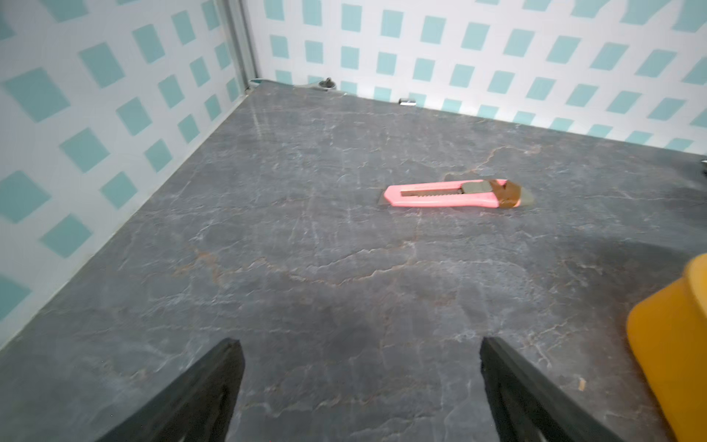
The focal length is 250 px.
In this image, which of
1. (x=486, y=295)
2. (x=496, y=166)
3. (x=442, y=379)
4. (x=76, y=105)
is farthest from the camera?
(x=496, y=166)

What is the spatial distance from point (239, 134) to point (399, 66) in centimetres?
27.1

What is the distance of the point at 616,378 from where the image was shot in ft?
0.574

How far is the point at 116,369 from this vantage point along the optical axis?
163 mm

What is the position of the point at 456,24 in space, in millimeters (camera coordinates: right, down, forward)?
(146, -259, 356)

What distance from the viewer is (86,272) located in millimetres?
203

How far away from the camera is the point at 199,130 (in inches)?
14.61

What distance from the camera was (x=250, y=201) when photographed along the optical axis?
25.8cm

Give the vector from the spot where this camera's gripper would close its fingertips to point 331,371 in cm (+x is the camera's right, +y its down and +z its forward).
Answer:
(-1.6, 4.9, 7.3)

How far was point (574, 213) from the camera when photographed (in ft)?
0.897

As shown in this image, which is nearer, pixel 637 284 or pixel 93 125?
pixel 637 284

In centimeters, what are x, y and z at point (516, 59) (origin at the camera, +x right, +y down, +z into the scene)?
(24.4, -22.0, 37.1)

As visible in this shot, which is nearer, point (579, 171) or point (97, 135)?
point (97, 135)

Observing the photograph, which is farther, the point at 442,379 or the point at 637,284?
the point at 637,284

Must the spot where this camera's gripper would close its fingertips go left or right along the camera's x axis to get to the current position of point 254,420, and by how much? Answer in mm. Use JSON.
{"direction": "left", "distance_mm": 61}

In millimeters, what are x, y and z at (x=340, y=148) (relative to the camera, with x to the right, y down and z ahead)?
(-19, -81, 320)

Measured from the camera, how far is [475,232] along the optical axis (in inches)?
9.75

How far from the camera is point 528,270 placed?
0.738ft

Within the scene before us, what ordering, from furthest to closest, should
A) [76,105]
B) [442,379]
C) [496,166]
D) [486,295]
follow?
[496,166] → [76,105] → [486,295] → [442,379]

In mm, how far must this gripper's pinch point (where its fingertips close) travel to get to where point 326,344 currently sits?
93

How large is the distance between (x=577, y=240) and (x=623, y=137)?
31.2 cm

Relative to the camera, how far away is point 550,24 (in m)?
0.339

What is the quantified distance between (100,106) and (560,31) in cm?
56.7

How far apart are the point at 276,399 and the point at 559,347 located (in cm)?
20.6

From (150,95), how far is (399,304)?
0.358 metres

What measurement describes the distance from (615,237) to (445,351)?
0.229 meters

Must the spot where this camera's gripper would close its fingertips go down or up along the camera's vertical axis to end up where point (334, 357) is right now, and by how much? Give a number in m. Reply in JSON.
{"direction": "down", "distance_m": 0.043}
